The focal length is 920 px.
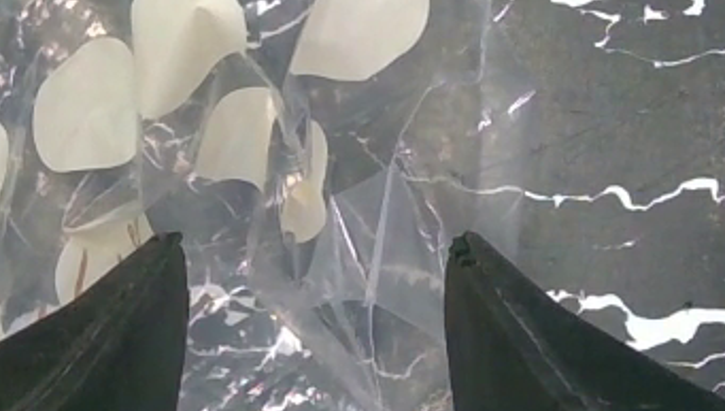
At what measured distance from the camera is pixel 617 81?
24.7cm

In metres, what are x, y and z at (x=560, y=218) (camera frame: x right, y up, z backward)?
(0.053, -0.003, -0.252)

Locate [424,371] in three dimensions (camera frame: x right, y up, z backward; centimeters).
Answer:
(1.6, -4.4, -25.1)

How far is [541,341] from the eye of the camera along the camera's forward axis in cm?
10.0

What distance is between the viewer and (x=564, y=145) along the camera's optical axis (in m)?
0.25

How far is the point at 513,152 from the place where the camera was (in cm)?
24.9

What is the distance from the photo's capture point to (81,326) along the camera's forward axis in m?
0.10

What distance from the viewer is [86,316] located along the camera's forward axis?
10.6 cm

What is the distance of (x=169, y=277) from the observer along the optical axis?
13.0 cm

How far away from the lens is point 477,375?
12.0cm

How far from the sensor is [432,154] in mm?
248

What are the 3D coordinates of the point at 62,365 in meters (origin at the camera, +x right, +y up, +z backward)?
(-0.030, -0.016, -0.091)
